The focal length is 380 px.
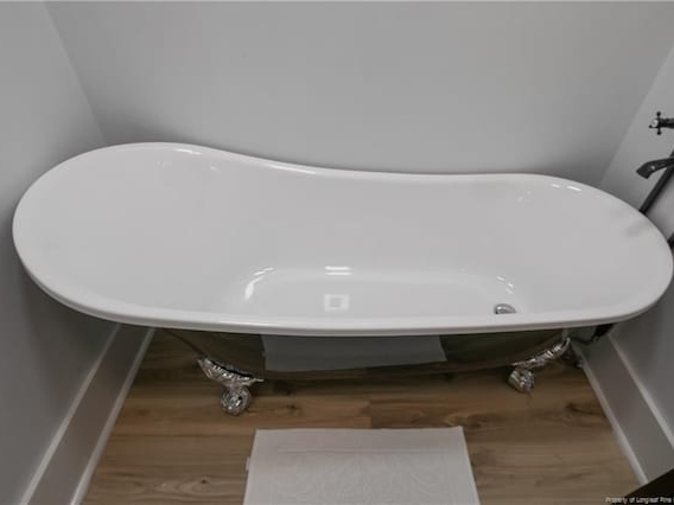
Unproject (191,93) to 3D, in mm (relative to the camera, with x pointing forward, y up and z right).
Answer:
(1059, 434, -394)

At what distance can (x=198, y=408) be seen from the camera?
1141 millimetres

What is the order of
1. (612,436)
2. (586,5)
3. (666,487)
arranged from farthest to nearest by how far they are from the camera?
(612,436) → (586,5) → (666,487)

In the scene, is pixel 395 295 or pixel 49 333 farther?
pixel 395 295

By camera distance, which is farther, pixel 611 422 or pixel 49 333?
pixel 611 422

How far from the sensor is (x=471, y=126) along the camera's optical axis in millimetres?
1102

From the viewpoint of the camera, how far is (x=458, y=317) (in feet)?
2.40

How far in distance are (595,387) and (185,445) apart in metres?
1.23

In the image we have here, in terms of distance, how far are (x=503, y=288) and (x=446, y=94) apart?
65 cm

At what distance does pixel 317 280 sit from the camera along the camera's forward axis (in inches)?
49.8

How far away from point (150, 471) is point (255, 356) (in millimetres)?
476

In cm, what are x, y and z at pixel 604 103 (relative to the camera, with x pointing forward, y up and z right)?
(106, 42, 76)

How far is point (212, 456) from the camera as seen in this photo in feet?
3.43

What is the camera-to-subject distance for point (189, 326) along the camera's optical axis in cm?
70

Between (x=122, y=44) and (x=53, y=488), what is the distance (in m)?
1.08

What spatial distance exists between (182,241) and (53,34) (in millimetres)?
577

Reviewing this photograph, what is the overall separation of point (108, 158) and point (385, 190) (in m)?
0.75

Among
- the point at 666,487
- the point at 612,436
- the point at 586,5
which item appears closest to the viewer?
the point at 666,487

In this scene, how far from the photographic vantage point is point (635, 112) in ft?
3.52

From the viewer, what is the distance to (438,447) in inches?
41.1

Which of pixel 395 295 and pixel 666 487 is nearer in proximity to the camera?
pixel 666 487

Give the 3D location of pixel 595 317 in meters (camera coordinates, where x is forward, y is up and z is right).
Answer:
(0.74, -0.13, 0.52)

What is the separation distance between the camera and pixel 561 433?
108 cm
